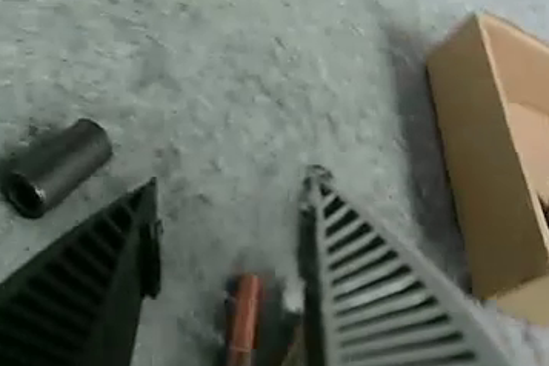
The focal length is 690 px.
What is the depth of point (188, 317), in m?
0.211
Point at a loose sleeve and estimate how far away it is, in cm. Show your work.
Position in the image: (56, 166)
Edge pixels: (5, 200), (106, 133)
Size in pixels = √((106 − 5)² + (200 − 133)²) = 121 px
Real size ≈ 3.6 cm
Distance = focal length × real size / size in pixels = 690 × 3.6 / 121 = 20.5 cm
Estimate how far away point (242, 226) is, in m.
0.241
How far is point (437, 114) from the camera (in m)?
0.348
